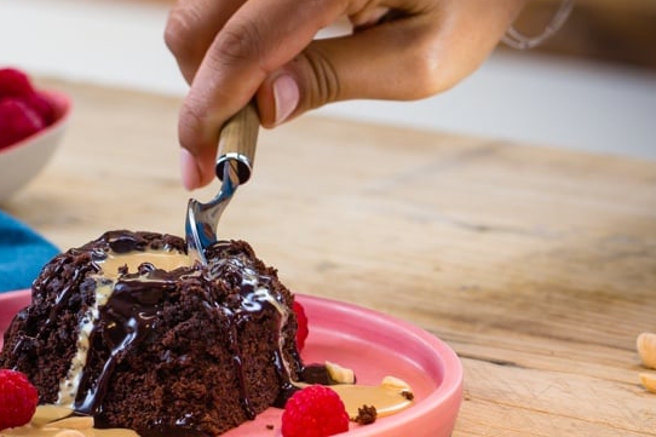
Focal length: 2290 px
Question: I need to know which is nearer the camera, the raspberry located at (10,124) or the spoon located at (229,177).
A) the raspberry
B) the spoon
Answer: B

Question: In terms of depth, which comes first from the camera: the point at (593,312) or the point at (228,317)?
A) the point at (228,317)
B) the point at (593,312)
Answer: A

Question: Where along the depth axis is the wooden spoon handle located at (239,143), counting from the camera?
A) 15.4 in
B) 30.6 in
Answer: B

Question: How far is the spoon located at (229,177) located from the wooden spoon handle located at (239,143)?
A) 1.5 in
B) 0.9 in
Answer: B

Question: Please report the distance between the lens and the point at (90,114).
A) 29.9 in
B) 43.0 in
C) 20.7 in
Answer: B

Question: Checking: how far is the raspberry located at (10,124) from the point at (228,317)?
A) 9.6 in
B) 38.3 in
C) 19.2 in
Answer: A

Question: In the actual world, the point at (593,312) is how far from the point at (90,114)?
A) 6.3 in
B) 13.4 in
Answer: B

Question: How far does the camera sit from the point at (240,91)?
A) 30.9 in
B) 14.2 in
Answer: A

